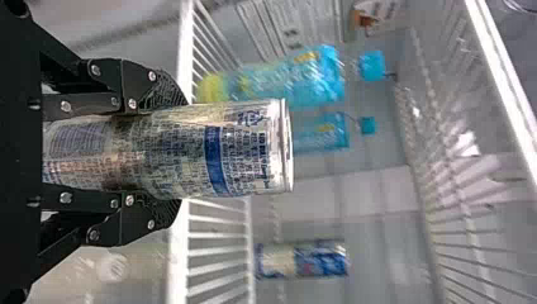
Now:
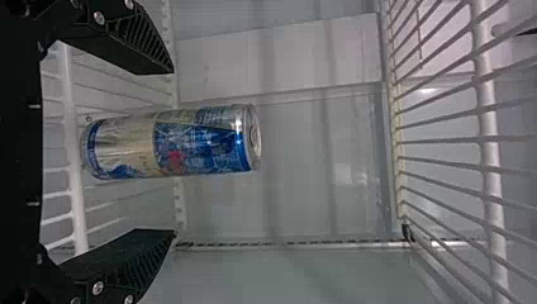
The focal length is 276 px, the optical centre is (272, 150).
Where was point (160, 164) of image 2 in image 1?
[297, 272]
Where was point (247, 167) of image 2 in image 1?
[343, 272]
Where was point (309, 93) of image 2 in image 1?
[370, 217]
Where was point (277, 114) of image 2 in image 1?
[349, 231]
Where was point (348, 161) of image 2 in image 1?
[404, 266]
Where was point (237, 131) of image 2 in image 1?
[340, 254]
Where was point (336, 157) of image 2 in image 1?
[394, 263]
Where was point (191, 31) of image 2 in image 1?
hidden
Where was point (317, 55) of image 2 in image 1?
[372, 192]
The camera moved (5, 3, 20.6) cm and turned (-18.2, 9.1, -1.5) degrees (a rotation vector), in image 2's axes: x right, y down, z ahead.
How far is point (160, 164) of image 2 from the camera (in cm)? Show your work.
Same point in image 1: (297, 272)
Lens distortion: small
Without the rotation = (297, 272) rotated by (18.2, -9.1, 1.5) degrees = (251, 177)
Disparity in x = 251 − 160 = 91 px
Pixels from centre = 251 − 272 = -21 px
Depth = (focal length × move right − pixels from centre × move ahead) / disparity = (276 × 5 − (-21) × 20.6) / 91 = (1380 − (-432.6)) / 91 = 1812.6 / 91 = 19.9 cm
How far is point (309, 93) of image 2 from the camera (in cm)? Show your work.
Same point in image 1: (370, 217)
Lens distortion: small
Without the rotation = (370, 217) rotated by (18.2, -9.1, 1.5) degrees = (320, 129)
Disparity in y = 129 − 93 = 36 px
Pixels from centre = 129 − 150 = -21 px
Depth = (focal length × move down − pixels from centre × move ahead) / disparity = (276 × 3 − (-21) × 20.6) / 36 = (828 − (-432.6)) / 36 = 1260.6 / 36 = 35.0 cm
